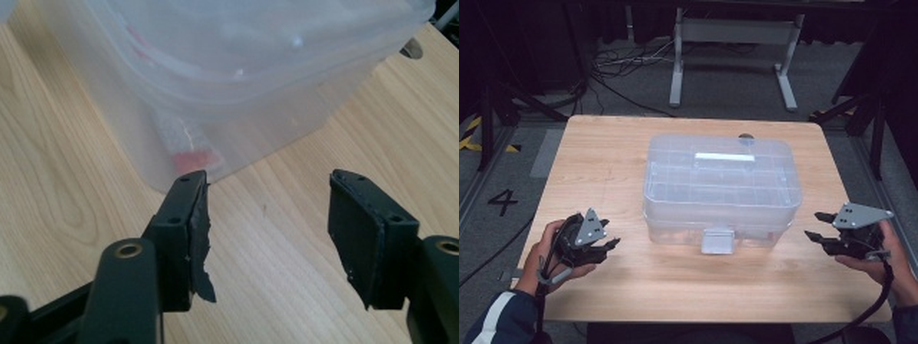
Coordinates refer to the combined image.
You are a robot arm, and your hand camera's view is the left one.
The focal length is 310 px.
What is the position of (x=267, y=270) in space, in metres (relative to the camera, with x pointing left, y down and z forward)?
(-0.025, 0.063, 0.198)

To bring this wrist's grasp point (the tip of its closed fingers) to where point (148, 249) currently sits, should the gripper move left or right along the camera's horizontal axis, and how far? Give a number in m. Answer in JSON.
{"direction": "left", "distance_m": 0.031}

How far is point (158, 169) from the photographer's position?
0.208 m

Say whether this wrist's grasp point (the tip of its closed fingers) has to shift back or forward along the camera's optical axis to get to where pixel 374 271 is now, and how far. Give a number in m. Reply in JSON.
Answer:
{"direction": "back", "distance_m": 0.039}

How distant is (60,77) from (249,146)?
142 mm

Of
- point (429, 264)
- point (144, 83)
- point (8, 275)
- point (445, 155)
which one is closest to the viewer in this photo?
point (429, 264)

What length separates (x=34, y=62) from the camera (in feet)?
0.735

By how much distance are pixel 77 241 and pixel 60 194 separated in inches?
1.23

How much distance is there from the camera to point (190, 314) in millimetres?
176

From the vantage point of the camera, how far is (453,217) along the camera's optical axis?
259 millimetres

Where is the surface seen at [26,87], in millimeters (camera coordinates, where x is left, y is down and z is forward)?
(136, -57, 213)

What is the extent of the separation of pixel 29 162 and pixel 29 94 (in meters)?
0.052

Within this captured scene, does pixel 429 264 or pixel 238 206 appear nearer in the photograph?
pixel 429 264

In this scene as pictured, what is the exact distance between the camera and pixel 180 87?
110 mm

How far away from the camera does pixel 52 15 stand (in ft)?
0.811

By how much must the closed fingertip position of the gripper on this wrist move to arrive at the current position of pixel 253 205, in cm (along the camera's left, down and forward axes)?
(-0.3, 1.5, 10.5)

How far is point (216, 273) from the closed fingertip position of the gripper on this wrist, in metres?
0.097

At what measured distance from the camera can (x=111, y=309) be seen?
2.10 inches

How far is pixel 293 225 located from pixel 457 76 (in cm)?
31.3

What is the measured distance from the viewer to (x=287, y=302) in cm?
19.2

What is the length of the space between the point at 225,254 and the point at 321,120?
13.7 cm

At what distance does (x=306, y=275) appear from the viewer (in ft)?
0.666

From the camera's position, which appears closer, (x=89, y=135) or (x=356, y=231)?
(x=356, y=231)

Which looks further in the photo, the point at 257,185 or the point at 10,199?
the point at 257,185

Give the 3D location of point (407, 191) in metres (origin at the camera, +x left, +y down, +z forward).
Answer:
(-0.153, 0.017, 0.259)

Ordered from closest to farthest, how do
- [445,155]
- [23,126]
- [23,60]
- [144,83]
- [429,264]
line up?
[429,264] < [144,83] < [23,126] < [23,60] < [445,155]

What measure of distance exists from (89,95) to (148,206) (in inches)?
3.68
